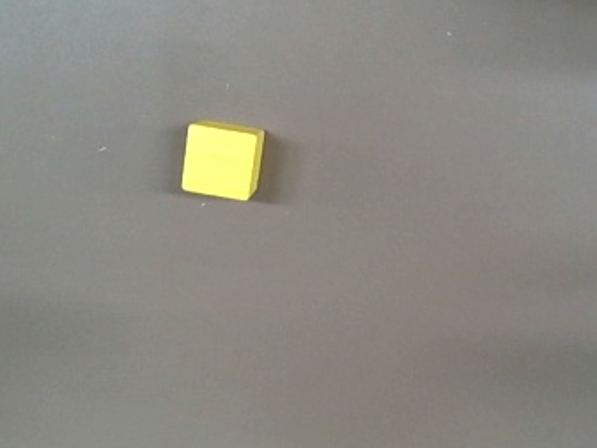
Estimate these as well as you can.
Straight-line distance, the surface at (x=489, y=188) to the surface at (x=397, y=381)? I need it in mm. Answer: 180 millimeters.
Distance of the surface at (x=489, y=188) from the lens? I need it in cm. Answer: 53.7 centimeters.
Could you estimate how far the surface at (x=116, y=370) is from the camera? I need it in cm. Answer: 59.6 centimeters.
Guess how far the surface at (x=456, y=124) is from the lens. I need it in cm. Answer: 53.0 centimeters.
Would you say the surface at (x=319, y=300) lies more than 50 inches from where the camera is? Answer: No.
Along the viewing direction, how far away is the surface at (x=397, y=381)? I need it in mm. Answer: 577 millimeters.
